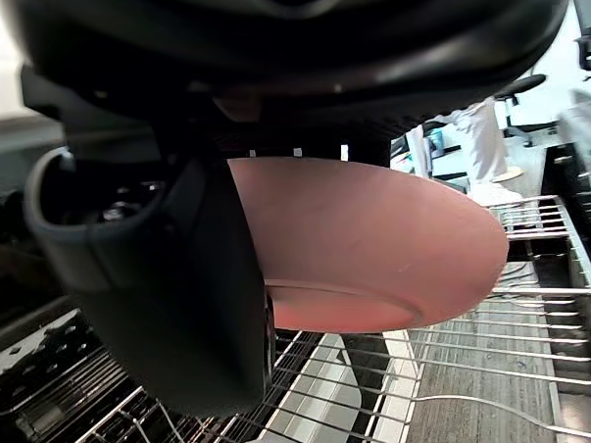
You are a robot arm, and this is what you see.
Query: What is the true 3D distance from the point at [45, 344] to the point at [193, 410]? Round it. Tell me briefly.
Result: About 24 centimeters, straight-line.
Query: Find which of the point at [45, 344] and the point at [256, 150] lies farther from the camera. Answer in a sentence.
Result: The point at [45, 344] is further away.
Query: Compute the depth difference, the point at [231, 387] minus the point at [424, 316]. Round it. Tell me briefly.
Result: About -4 centimeters.
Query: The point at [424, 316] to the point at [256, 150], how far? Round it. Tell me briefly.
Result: ~8 centimeters
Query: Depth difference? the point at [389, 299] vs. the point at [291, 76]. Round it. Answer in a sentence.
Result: The point at [389, 299] is farther by 4 centimeters.
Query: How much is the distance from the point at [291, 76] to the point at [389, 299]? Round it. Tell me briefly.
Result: approx 7 centimeters
